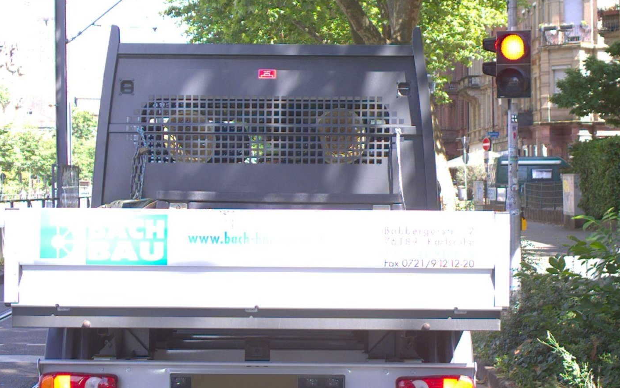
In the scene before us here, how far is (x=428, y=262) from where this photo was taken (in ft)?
20.4

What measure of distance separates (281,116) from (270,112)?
0.48m

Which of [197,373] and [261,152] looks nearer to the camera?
[197,373]

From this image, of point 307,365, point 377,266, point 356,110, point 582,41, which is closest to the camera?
point 377,266

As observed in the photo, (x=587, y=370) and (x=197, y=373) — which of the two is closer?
(x=197, y=373)

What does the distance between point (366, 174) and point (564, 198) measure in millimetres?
44820

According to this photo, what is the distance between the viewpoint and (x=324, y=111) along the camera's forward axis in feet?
28.5

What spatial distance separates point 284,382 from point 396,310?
2.36 ft

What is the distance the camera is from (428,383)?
6.67 m

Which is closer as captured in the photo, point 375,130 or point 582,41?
point 375,130

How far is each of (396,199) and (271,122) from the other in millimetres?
836

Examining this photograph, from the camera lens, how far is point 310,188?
865 cm

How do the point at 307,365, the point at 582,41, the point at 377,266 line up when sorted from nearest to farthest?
the point at 377,266 < the point at 307,365 < the point at 582,41

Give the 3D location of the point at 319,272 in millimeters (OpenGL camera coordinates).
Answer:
(40, -319, -6222)

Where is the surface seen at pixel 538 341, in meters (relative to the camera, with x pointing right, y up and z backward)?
(1.76, -1.13, -11.72)

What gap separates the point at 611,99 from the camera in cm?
4025

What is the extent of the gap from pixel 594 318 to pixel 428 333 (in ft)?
18.5

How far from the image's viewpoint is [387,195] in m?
8.65

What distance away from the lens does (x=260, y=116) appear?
28.4 ft

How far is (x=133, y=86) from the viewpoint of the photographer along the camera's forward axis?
28.4 ft

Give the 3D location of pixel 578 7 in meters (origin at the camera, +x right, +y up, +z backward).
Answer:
(14.15, 9.73, -80.29)

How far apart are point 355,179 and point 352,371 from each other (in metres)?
1.51

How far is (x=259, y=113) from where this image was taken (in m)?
8.60
